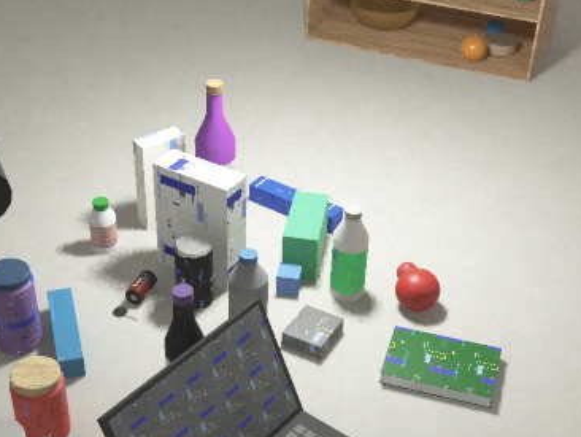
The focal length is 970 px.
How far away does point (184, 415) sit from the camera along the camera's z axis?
1306 mm

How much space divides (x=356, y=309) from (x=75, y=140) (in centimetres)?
81.9

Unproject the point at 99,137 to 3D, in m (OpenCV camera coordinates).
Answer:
(-0.430, -0.182, 2.166)

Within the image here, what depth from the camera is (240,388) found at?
1383 millimetres

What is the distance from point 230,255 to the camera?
5.550ft

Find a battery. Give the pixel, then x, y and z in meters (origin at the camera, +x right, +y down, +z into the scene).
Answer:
(140, 288), at (-0.262, 0.122, 1.677)

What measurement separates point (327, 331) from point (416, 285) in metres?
0.177

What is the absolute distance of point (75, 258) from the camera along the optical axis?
70.60 inches

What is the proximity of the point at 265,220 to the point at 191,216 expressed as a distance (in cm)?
26.4

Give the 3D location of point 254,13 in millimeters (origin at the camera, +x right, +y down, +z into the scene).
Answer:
(-102, -583, 2771)

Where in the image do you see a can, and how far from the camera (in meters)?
(196, 267), 1.623 meters

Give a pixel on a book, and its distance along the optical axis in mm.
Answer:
(442,366), 1552 mm

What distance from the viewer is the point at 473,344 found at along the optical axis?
5.247 feet

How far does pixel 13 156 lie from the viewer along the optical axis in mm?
2087

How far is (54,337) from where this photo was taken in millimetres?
1550

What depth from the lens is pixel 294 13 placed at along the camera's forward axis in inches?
109.37

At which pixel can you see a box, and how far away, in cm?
(200, 208), 166.1 cm
